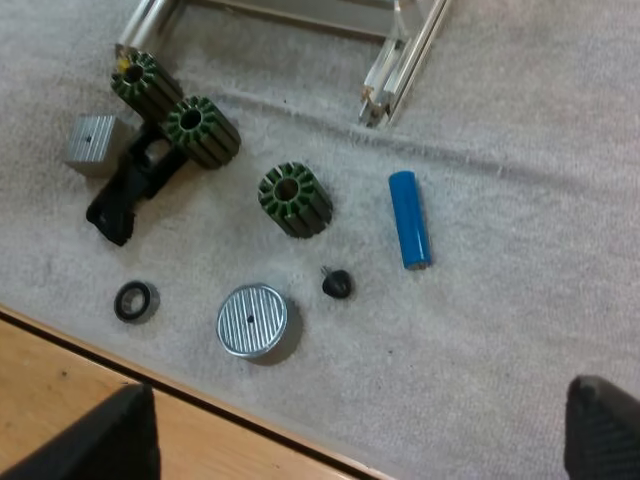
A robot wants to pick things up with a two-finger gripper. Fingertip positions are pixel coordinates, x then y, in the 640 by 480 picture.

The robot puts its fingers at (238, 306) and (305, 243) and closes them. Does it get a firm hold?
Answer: No

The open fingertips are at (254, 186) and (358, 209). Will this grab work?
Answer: Yes

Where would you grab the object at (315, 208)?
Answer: [[267, 235], [335, 177]]

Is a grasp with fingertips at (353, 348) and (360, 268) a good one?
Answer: No

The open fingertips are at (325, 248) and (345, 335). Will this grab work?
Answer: Yes

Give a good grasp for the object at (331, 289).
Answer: [[333, 254], [344, 324]]

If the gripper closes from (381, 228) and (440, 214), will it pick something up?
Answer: Yes

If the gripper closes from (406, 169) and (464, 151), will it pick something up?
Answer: No

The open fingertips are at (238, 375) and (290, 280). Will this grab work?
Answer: Yes

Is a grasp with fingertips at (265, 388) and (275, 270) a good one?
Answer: Yes

